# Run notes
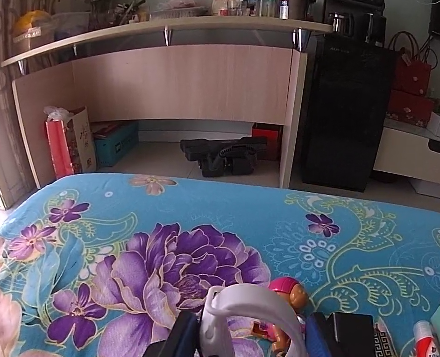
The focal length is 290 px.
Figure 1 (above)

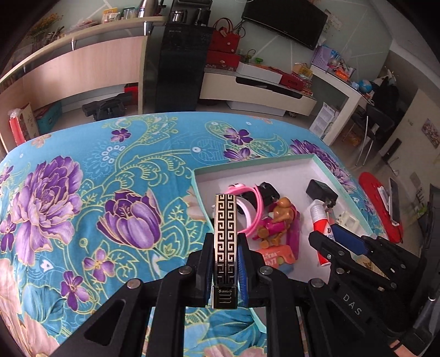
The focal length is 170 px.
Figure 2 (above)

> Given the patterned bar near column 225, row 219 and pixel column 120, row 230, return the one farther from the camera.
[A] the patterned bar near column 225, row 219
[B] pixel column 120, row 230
[B]
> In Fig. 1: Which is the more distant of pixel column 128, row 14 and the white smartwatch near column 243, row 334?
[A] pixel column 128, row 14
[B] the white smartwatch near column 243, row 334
[A]
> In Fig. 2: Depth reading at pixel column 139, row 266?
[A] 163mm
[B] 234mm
[A]
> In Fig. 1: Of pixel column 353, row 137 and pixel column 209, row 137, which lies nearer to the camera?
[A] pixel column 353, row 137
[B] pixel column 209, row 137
[A]
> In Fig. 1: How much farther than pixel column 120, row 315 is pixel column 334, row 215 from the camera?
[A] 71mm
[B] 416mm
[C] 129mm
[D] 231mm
[C]
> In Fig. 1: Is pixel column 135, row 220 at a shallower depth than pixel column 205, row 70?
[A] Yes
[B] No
[A]
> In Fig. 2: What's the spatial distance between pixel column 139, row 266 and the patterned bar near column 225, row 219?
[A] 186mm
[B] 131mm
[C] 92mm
[B]
